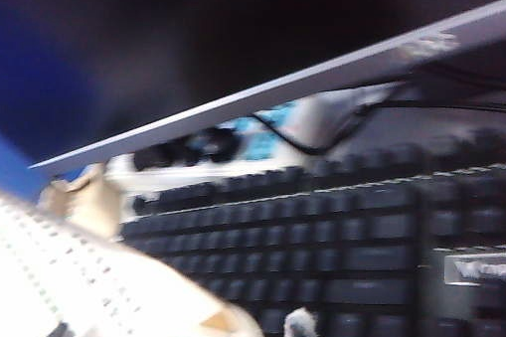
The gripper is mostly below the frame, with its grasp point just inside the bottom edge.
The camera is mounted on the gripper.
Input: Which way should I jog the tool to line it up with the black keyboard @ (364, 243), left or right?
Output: Right.
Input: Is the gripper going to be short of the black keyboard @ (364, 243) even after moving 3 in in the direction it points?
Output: Yes.
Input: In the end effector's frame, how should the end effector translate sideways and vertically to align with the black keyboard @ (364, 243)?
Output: Right: 3.6 in; down: 4.0 in.
